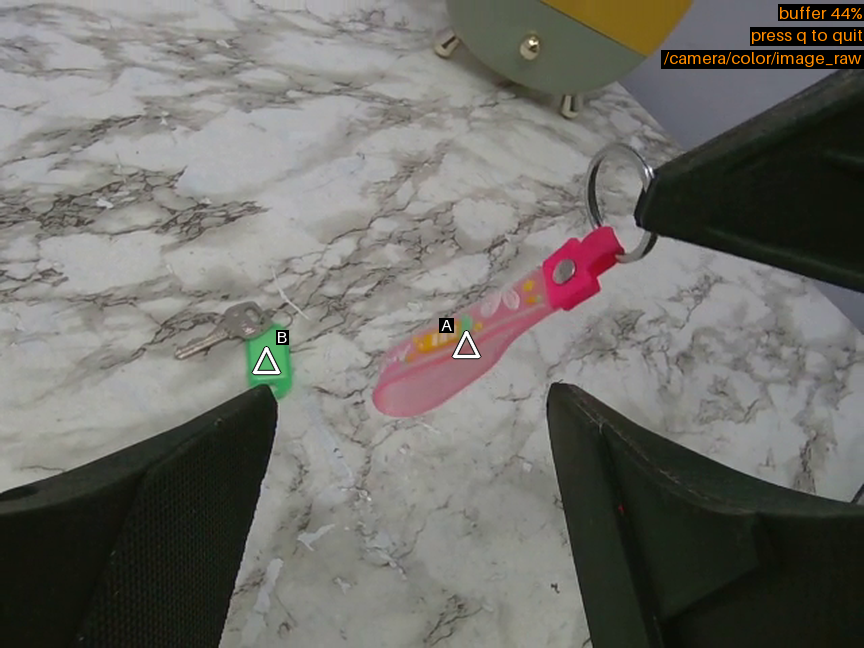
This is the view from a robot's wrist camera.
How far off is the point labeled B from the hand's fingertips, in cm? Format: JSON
{"value_cm": 15.8}
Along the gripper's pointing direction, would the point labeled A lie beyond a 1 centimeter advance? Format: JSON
{"value": true}
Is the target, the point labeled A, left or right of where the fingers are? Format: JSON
{"value": "right"}
